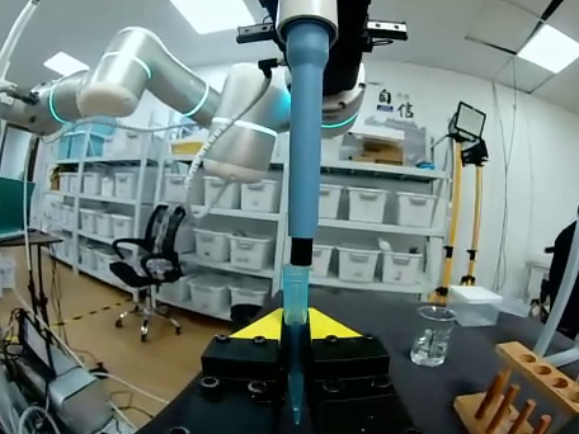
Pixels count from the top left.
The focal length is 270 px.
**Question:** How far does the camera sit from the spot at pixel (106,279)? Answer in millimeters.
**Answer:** 2296 millimeters.

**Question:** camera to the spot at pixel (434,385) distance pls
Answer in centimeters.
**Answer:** 27 centimeters from the camera.

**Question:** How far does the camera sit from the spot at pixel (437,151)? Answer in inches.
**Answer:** The spot at pixel (437,151) sits about 84 inches away.

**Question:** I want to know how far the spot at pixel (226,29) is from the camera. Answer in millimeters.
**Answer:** Roughly 2066 millimeters from the viewpoint.

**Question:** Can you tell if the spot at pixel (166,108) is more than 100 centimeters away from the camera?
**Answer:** yes

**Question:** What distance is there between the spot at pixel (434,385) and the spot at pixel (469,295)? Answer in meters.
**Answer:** Around 0.31 meters.

